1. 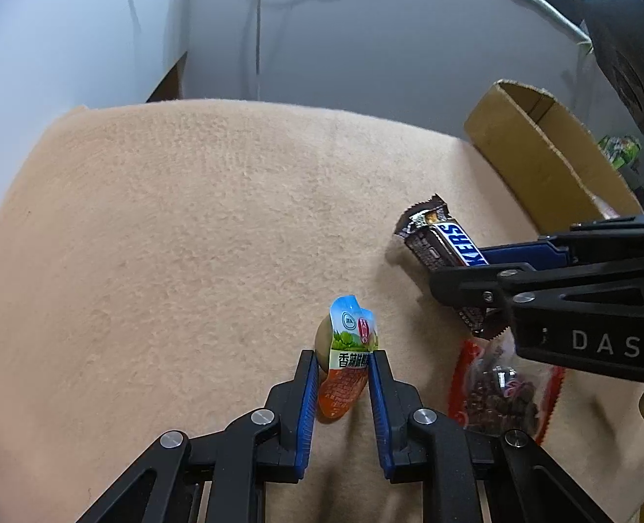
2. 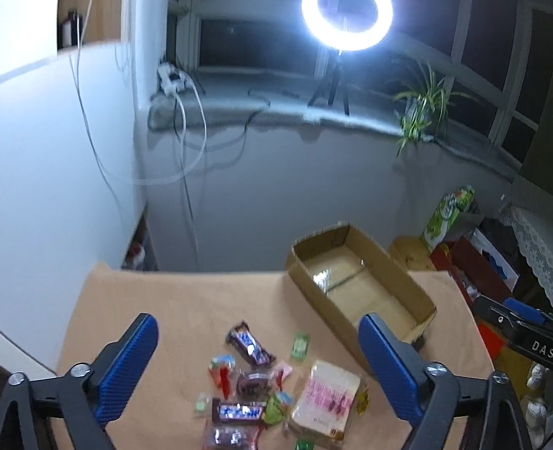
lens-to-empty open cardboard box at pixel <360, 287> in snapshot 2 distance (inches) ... 19
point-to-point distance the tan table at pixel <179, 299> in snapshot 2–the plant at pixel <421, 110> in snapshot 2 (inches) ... 32
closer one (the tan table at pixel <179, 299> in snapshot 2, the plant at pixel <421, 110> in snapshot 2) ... tan table
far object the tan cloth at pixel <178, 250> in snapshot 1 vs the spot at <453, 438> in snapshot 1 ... tan cloth at pixel <178, 250> in snapshot 1
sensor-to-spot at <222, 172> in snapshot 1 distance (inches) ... 7
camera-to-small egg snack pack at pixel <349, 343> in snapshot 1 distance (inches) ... 4
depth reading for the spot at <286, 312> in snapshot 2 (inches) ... 16
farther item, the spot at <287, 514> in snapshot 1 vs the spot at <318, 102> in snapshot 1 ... spot at <318, 102> in snapshot 1
